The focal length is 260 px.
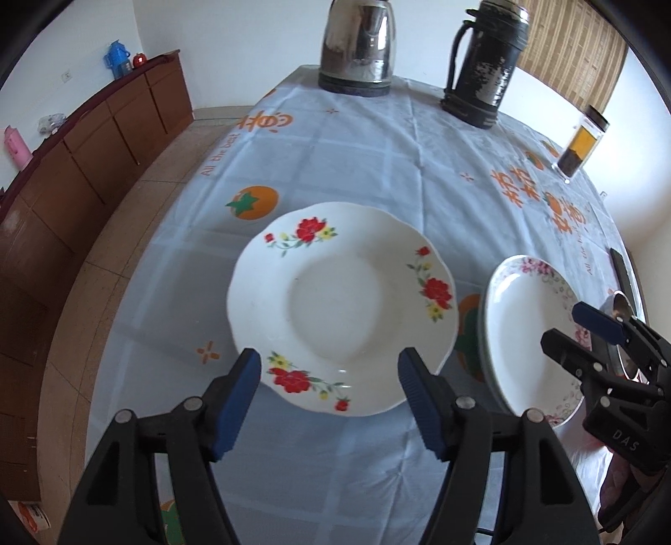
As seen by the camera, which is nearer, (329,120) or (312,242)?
(312,242)

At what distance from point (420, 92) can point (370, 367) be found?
62.6 cm

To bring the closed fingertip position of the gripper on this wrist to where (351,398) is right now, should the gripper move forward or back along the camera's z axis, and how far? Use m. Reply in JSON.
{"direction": "forward", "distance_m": 0.029}

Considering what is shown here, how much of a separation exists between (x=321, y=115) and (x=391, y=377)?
39.7 cm

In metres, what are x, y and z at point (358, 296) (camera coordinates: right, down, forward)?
(0.025, 0.009, 0.216)

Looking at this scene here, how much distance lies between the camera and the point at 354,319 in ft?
0.679

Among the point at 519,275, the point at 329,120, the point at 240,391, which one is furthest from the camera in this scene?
the point at 329,120

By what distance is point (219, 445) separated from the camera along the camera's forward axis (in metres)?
0.062

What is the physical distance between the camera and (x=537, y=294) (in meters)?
0.213

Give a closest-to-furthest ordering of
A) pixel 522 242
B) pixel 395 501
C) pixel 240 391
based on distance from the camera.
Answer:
pixel 240 391, pixel 395 501, pixel 522 242

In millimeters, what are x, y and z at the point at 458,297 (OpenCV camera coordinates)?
(125, 10, 223)

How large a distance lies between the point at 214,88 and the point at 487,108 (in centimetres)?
217.6

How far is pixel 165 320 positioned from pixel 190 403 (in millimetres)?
163

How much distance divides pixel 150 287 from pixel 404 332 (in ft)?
0.793

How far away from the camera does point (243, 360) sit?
10.2cm

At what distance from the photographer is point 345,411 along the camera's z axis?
0.494 ft

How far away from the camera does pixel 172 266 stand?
222mm

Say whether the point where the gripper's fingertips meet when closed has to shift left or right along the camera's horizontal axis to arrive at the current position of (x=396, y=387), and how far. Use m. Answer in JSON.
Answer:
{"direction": "right", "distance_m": 0.048}

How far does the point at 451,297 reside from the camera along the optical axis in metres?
0.190

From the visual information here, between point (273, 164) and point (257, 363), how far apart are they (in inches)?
10.37

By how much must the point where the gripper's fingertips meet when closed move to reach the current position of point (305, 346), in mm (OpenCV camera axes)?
(-18, 12, 64)

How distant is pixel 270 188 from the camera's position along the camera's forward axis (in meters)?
0.272

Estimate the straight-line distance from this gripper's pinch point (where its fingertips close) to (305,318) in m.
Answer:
0.077

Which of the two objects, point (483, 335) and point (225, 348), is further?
point (225, 348)

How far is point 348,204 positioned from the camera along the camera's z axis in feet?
0.740

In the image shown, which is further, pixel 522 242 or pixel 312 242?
pixel 522 242

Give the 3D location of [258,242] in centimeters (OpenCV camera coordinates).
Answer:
(-5.7, -3.6, 20.4)
